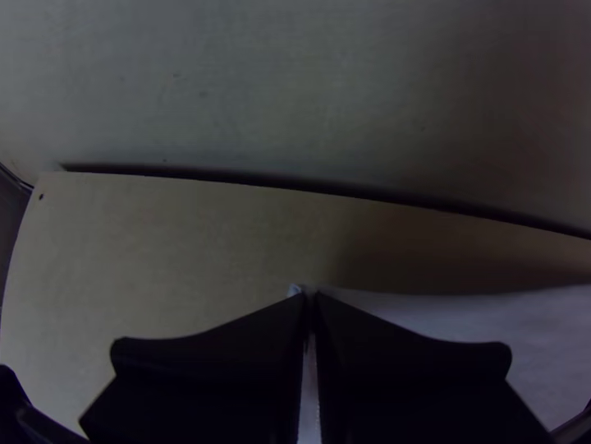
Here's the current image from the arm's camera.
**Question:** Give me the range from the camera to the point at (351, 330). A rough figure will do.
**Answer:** 0.06 metres.

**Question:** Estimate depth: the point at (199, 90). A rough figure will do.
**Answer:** 0.14 metres.

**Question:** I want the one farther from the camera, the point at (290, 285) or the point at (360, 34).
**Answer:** The point at (290, 285).

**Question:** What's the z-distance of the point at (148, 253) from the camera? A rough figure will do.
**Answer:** 0.16 metres.

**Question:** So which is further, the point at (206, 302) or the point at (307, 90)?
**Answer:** The point at (206, 302).

